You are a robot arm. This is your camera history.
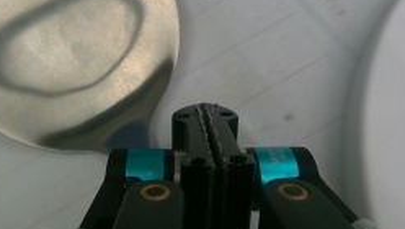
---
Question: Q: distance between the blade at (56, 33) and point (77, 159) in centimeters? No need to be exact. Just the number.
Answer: 5

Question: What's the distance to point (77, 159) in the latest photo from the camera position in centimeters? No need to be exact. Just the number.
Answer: 12

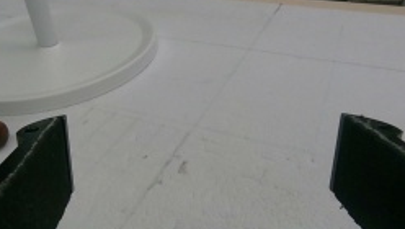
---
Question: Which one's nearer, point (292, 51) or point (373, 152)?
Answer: point (373, 152)

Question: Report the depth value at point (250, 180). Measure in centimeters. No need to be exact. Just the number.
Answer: 20

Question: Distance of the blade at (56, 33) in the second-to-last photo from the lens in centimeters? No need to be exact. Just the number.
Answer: 13

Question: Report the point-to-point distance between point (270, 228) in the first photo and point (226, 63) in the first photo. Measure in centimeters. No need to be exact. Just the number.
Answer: 7

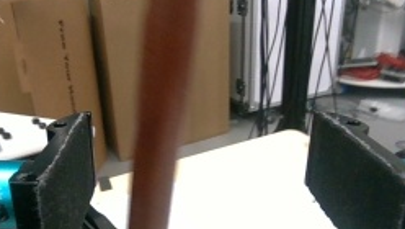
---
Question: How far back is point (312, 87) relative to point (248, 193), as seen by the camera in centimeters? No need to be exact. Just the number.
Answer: 220

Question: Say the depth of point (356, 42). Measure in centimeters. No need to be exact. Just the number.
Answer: 319

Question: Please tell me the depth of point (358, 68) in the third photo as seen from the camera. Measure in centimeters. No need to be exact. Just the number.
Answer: 304

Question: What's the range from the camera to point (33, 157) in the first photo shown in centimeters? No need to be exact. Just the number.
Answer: 12

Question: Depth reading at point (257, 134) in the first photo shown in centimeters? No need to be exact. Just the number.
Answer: 12

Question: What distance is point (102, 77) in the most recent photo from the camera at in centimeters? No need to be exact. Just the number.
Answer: 187

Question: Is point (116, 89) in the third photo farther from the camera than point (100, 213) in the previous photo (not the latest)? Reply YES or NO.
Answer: YES.

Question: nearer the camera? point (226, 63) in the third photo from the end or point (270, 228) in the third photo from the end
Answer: point (270, 228) in the third photo from the end

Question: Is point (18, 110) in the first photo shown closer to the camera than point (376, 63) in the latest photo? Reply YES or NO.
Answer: YES.

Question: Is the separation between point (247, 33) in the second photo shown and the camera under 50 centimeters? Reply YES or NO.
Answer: YES.

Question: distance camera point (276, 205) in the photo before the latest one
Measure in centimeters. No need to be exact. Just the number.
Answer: 19

